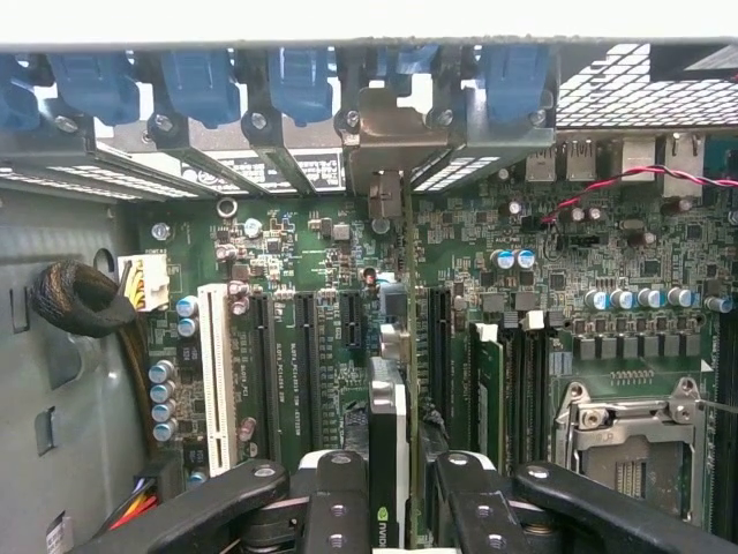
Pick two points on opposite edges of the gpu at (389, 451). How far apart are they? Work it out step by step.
True size ≈ 1.3 cm
Opposite edges: (369, 451), (408, 451)
Size in the image = 408 - 369 = 39 px
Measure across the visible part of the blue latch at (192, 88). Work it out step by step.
True size ≈ 1.2 cm
Opposite edges: (168, 95), (230, 78)
Size in the image = √((230 - 168)² + (95 - 78)²) = 64 px
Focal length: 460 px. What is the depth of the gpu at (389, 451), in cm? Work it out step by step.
Depth = focal length × true size / size in the image = 460 × 1.3 / 39 = 15.3 cm
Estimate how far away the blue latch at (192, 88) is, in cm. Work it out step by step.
Depth = focal length × true size / size in the image = 460 × 1.2 / 64 = 8.6 cm
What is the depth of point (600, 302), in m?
0.210
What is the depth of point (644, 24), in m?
0.060
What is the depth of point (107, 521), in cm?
17.3
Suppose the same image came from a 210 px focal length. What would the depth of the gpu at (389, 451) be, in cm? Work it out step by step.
Depth = focal length × true size / size in the image = 210 × 1.3 / 39 = 7.0 cm
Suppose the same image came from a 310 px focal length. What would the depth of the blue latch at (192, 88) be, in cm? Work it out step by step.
Depth = focal length × true size / size in the image = 310 × 1.2 / 64 = 5.8 cm
